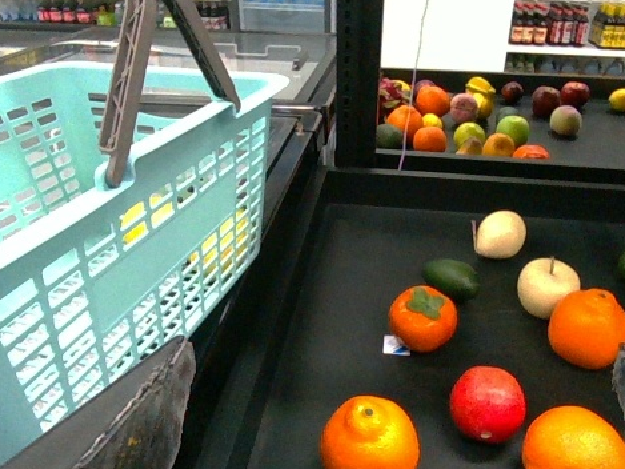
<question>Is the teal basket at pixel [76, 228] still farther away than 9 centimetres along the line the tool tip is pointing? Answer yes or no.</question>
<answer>Yes.</answer>
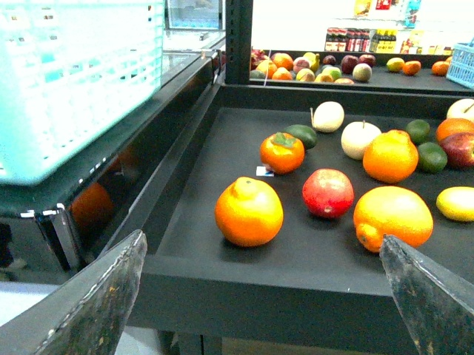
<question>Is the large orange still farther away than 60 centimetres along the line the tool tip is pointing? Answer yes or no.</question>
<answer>No.</answer>
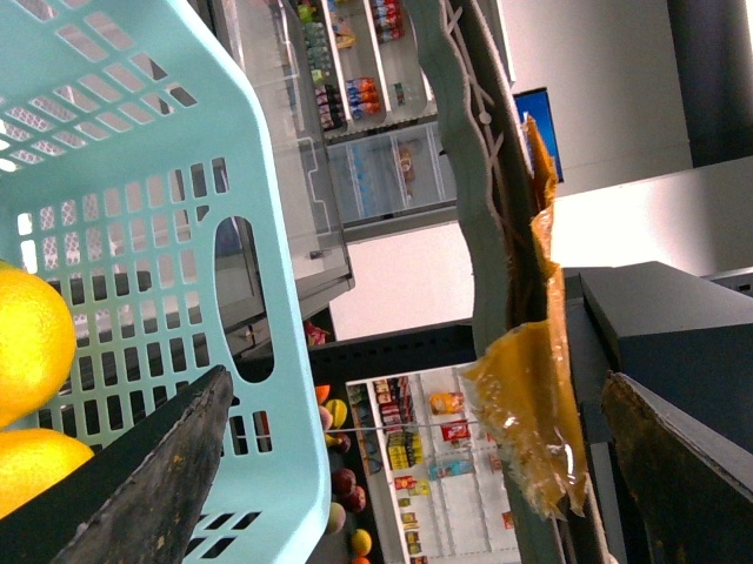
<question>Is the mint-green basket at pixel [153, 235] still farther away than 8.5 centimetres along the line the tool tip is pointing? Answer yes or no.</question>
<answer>Yes.</answer>
